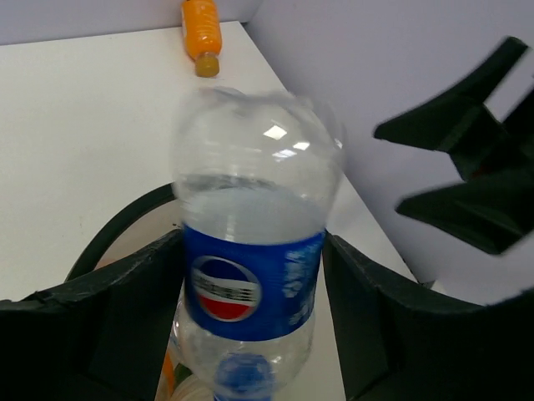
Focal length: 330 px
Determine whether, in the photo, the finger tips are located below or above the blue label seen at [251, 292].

above

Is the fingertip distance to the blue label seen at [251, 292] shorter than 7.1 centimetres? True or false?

true

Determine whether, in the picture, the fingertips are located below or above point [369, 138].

below

